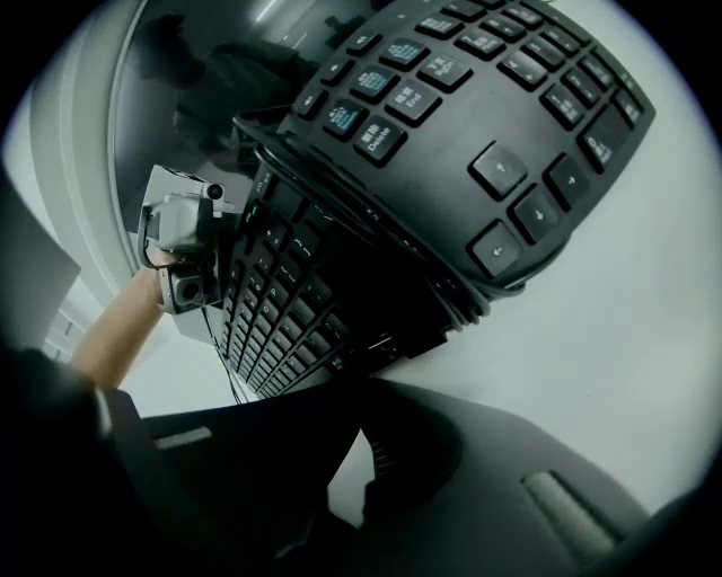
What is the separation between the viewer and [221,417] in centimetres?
4.3
